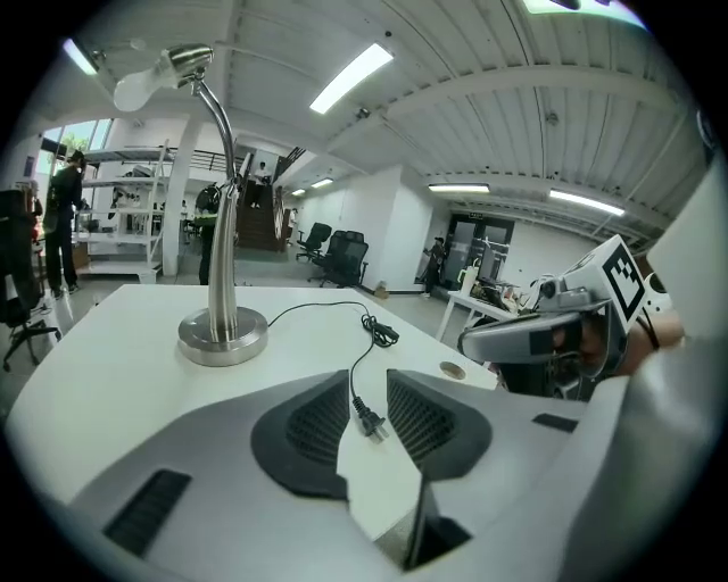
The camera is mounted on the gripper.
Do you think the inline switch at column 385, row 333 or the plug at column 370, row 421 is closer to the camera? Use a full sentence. Of the inline switch at column 385, row 333 and the plug at column 370, row 421, nearest the camera position is the plug.
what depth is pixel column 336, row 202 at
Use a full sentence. The camera sees pixel column 336, row 202 at a depth of 4.56 metres.
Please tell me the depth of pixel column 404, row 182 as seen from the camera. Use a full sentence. The distance from the camera to pixel column 404, row 182 is 3.13 metres.
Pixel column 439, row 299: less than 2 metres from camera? Nope.
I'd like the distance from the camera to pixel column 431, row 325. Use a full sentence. The range from the camera to pixel column 431, row 325 is 2.75 metres.
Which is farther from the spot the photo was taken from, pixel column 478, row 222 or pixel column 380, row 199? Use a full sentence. As for pixel column 478, row 222 and pixel column 380, row 199, the farther away is pixel column 478, row 222.
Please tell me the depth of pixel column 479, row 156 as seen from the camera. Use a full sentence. The distance between the lens and pixel column 479, row 156 is 2.03 metres.
